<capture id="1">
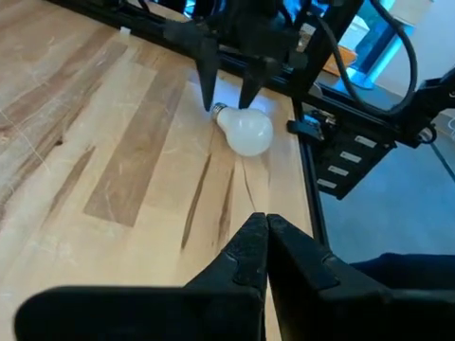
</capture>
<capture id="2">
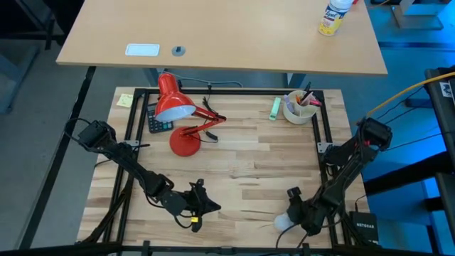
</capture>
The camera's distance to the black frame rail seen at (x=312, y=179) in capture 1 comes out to 44 cm.
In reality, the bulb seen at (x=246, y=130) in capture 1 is 7 cm wide.
